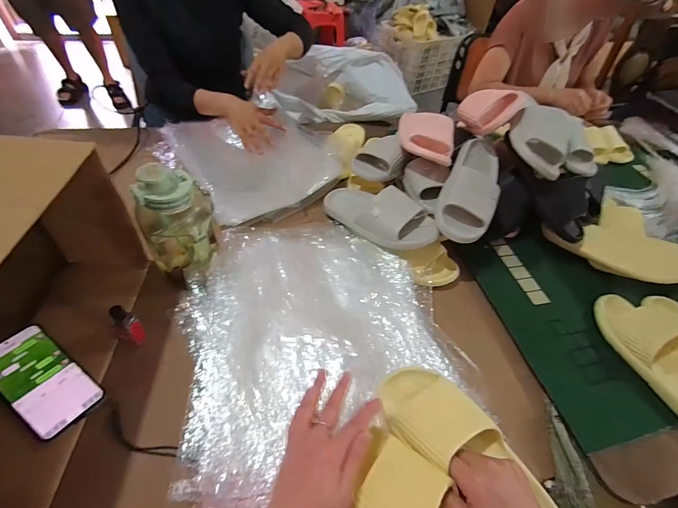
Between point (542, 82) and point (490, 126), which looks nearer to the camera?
point (490, 126)

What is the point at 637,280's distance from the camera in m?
0.659

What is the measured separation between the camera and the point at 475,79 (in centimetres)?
116.9

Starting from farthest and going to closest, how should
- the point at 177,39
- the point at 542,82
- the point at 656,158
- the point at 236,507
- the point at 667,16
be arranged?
the point at 667,16 → the point at 542,82 → the point at 656,158 → the point at 177,39 → the point at 236,507

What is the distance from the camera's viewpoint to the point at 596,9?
100.6 cm

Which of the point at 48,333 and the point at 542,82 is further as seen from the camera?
the point at 542,82

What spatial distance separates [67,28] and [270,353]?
8.382ft

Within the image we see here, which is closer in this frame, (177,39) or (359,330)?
(359,330)

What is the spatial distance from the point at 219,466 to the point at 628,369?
0.657m

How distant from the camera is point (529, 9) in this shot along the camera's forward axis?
1.025 m

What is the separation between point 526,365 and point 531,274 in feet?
0.693

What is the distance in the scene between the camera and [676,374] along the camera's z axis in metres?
0.529

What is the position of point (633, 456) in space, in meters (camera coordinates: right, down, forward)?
(0.423, 0.290, 0.467)

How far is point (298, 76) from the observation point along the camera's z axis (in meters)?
1.092

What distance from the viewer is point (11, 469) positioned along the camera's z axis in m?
0.369

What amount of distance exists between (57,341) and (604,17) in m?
1.657

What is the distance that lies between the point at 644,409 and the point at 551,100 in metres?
0.932

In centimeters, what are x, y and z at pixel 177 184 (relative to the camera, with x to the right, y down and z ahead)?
(-23.3, -10.0, 46.8)

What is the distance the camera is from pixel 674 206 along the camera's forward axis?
89.1 cm

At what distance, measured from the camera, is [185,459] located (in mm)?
405

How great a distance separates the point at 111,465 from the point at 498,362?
58.4 centimetres

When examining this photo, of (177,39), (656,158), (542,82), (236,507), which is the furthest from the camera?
(542,82)

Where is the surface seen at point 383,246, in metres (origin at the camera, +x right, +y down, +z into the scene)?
(0.083, -0.014, 0.613)
